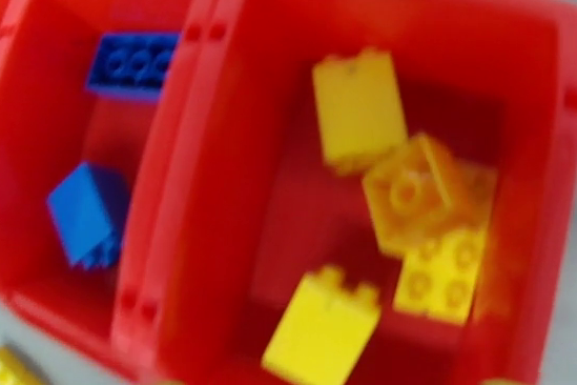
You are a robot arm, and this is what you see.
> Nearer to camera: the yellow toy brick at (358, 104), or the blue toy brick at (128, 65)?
the yellow toy brick
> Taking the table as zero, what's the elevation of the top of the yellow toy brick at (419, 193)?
37 mm
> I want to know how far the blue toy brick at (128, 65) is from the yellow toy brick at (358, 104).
123 mm
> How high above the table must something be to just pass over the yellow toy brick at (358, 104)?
36 mm
